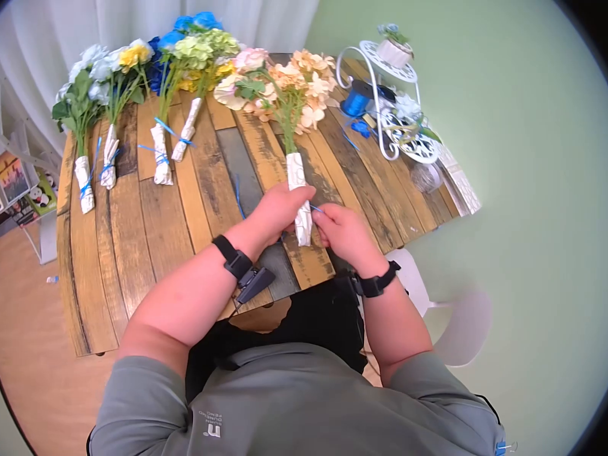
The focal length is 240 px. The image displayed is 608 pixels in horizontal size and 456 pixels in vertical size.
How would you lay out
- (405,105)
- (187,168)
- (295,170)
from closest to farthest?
1. (295,170)
2. (187,168)
3. (405,105)

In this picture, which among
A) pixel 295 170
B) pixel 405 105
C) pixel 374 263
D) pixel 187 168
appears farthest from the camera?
pixel 405 105

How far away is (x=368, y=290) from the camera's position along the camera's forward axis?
371 mm

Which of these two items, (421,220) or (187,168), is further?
(421,220)

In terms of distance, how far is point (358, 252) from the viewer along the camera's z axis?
1.206 feet

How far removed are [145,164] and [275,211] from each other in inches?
13.21

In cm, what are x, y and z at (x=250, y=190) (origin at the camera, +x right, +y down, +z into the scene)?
(-10.9, -7.8, 47.3)

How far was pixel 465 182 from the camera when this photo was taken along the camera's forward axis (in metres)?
0.654

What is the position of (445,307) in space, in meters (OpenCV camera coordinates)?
(0.575, 0.306, 0.772)

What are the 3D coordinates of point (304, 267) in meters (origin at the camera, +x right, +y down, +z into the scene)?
(0.000, 0.076, 0.451)

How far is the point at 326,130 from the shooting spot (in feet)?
1.966

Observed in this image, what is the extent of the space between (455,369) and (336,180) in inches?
24.10

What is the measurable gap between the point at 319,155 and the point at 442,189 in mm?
436

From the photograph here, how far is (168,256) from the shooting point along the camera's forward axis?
37.7 centimetres

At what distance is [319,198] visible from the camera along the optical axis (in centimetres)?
51.7

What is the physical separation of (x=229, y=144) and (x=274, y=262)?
0.952ft

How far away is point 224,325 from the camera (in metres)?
0.549

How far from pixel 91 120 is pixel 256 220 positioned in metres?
0.590

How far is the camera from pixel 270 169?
0.506m

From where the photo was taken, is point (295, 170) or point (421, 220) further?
point (421, 220)

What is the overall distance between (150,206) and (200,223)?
0.389 feet

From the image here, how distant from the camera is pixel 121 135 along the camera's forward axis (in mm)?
424
